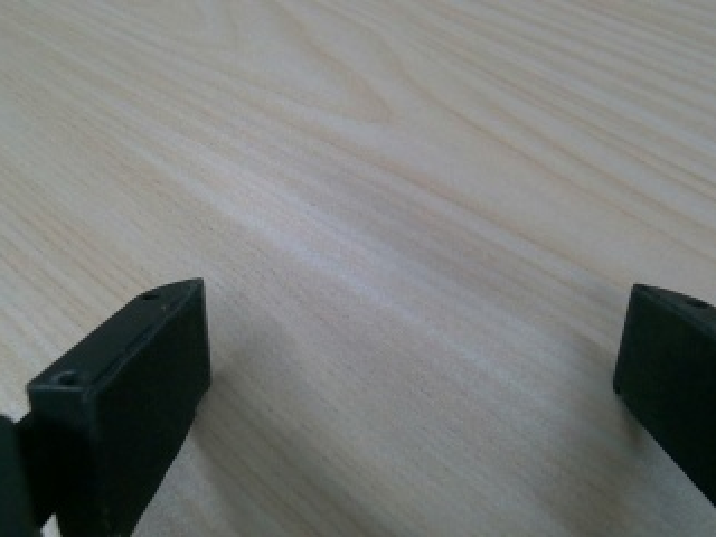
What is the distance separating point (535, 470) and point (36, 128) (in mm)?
154

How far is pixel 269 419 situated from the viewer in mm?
99

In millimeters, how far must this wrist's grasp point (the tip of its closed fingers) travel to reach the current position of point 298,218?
33

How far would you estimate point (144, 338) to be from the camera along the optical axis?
0.219 ft

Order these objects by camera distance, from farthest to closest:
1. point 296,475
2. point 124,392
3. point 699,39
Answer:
1. point 699,39
2. point 296,475
3. point 124,392

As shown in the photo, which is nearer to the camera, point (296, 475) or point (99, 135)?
point (296, 475)

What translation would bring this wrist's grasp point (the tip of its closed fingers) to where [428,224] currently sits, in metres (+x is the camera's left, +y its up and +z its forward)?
(-0.007, 0.017, 0.008)

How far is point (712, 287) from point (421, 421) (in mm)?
76

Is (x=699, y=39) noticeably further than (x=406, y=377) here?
Yes

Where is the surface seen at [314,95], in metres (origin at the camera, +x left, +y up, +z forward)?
(0.013, 0.051, 0.142)

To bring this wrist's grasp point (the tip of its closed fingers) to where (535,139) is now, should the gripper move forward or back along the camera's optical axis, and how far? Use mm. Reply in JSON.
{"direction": "forward", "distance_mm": 21}

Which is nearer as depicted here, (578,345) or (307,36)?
(578,345)

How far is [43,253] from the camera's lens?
118 mm

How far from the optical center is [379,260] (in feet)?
0.380

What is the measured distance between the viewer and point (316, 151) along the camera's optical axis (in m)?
0.132

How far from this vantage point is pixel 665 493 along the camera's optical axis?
0.091 m

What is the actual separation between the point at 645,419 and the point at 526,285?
39 mm

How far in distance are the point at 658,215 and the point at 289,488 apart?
109mm

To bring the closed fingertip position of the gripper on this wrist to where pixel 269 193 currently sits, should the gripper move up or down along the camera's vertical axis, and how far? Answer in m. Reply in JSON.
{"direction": "up", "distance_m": 0.026}

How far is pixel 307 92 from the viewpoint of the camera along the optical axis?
14.3 centimetres

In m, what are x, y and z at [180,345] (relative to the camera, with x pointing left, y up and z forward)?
(0.027, -0.012, 0.075)

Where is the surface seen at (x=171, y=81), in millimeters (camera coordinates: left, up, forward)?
(56, 56, 146)

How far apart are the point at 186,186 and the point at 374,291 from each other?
0.187 feet

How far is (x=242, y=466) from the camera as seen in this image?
3.73 inches

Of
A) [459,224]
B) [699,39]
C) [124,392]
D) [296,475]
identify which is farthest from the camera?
[699,39]

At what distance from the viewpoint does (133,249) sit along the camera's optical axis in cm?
11.8
